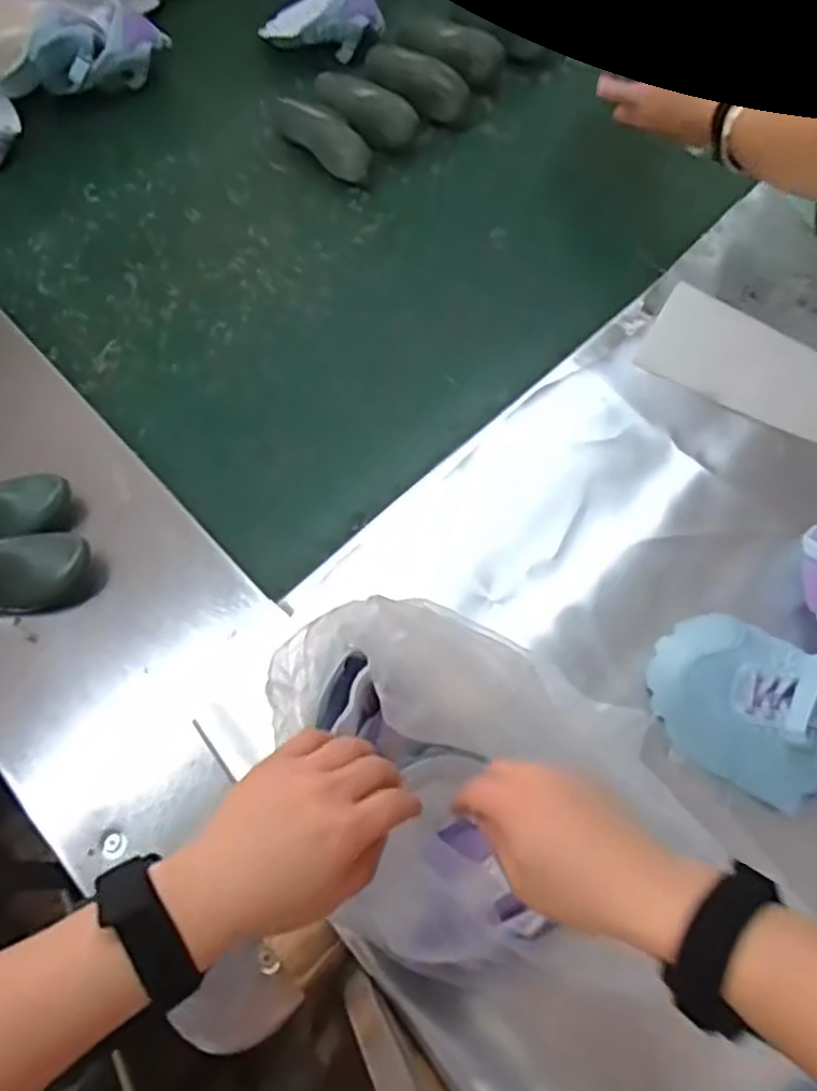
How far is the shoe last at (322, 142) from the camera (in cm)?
87.2
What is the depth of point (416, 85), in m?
0.867
